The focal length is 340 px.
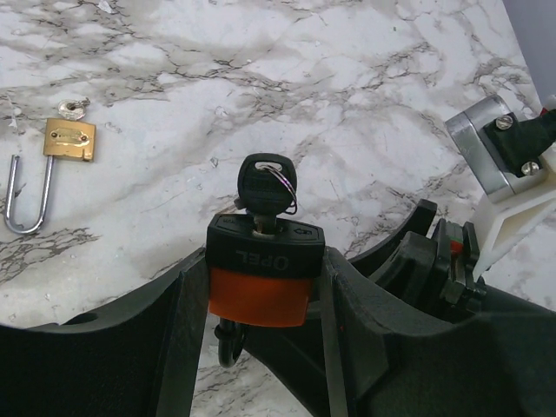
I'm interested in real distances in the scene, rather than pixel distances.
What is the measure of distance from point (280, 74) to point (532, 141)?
0.774ft

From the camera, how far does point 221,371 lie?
248 millimetres

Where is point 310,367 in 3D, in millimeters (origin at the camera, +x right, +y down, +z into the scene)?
(15, 78, 171)

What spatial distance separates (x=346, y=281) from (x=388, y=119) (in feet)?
0.962

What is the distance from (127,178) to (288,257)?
17.5cm

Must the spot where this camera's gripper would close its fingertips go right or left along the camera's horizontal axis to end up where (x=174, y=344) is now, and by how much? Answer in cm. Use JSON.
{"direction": "left", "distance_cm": 2.1}

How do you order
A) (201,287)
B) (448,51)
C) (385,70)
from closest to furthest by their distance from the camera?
(201,287) → (385,70) → (448,51)

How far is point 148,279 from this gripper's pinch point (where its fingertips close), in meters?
0.132

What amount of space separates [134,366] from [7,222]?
0.701 feet

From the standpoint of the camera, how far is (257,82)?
307 millimetres

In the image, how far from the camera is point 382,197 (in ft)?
1.085

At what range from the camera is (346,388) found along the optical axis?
8.3 centimetres

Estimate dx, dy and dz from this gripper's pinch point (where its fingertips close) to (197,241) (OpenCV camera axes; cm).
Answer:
(-5.7, 0.4, 11.1)

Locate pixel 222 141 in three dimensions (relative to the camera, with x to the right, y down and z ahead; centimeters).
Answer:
(-4.9, -6.0, 28.4)

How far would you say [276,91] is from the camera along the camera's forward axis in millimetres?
312

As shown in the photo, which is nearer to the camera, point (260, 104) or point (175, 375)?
point (175, 375)

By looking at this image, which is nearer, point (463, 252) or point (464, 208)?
point (463, 252)

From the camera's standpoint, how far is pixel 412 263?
0.137 meters

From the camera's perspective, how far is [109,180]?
24.7 cm

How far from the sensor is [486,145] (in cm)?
13.4

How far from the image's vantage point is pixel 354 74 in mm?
350

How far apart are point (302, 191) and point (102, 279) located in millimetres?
170

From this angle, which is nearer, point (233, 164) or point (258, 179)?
point (258, 179)

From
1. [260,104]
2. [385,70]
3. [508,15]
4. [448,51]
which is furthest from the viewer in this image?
[508,15]

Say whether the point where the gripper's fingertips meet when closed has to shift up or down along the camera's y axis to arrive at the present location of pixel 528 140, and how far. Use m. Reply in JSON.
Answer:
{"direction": "up", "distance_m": 0.046}

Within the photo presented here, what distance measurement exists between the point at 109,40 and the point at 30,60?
0.057 m

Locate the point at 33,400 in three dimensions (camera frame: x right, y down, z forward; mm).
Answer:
(-32, 24, 44)
